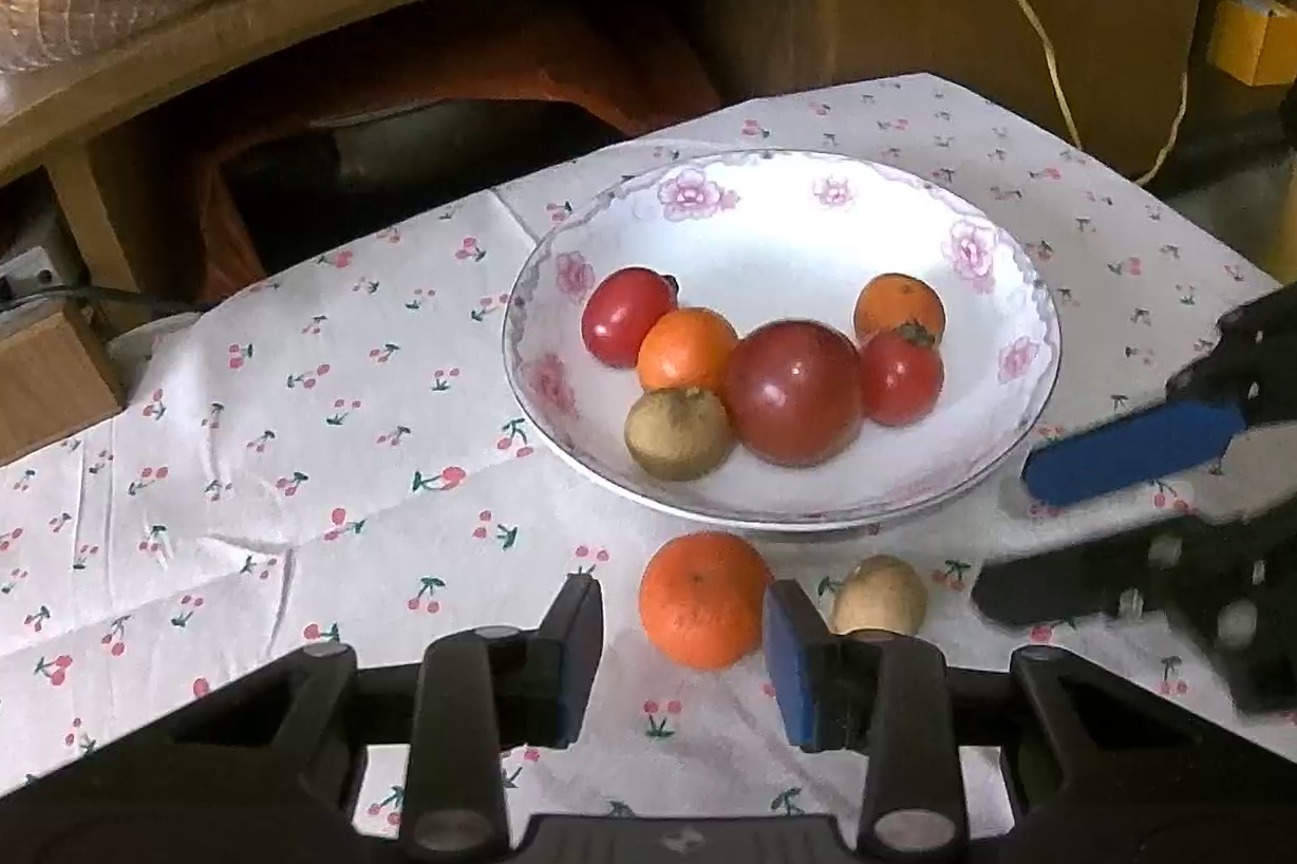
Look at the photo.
If a printer prints this photo starting from its bottom edge, which of the dark red apple or the small tan fruit at [879, 595] gets printed first?
Answer:
the small tan fruit
To drag a selection box from the center of the dark red apple to the center of the small tan fruit at [879, 595] in top-origin pixel coordinates, would the y displacement be positive or negative?
Answer:
positive
Always grabbing the leftmost remaining item in view, which of the small tan fruit at [879, 595] or the brown fruit at [676, 433] gets picked second?
Answer:
the small tan fruit
